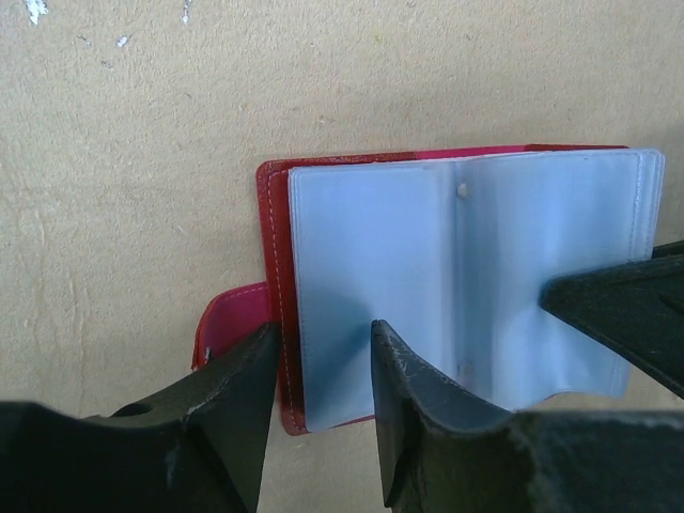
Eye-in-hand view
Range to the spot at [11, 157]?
12.1 centimeters
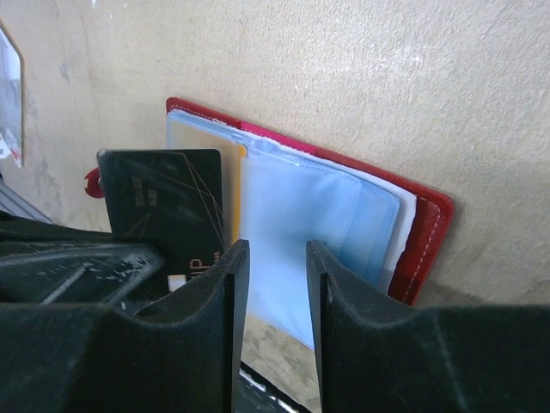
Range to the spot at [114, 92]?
23.6 centimeters
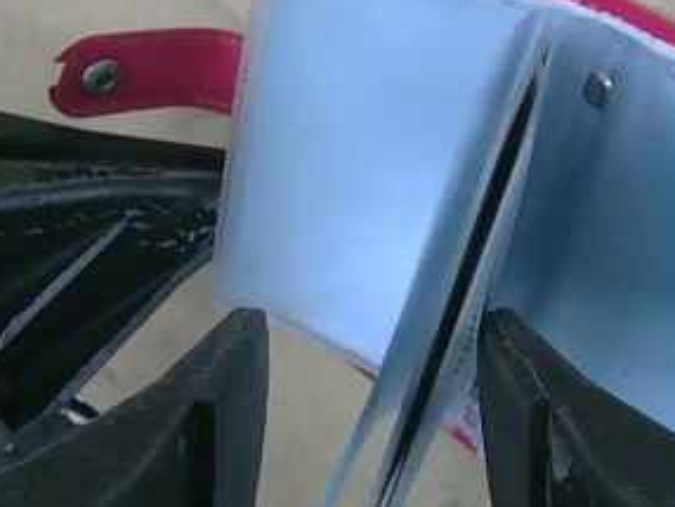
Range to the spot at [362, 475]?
24.1 centimeters
